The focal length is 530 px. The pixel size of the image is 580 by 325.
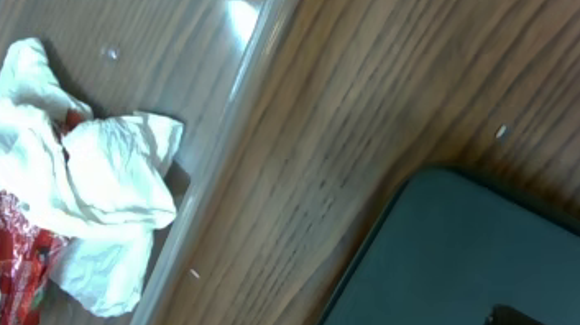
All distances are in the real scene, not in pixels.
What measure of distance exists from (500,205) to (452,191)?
21mm

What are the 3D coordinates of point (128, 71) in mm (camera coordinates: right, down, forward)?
(-86, -49, 275)

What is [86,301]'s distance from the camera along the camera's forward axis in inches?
10.85

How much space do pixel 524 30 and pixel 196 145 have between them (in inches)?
6.38

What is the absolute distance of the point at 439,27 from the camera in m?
0.249

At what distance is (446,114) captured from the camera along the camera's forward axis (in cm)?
25.6

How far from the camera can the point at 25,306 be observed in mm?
270

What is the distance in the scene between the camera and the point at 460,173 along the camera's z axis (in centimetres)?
25.7

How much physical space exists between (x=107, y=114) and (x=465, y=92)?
181 mm

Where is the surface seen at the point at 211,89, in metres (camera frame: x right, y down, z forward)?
(-0.041, -0.038, 0.270)

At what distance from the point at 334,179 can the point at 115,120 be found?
11.2cm

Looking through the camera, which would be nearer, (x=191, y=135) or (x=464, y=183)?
(x=464, y=183)

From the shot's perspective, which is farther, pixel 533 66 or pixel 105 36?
pixel 105 36

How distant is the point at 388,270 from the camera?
268 mm

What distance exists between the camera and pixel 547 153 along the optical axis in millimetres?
252

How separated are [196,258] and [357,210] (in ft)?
0.295

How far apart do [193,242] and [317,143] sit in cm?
8.6

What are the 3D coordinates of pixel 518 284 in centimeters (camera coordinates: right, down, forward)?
(10.3, 5.5, 26.0)

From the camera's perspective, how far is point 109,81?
277mm

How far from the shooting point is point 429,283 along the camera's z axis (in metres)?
0.266
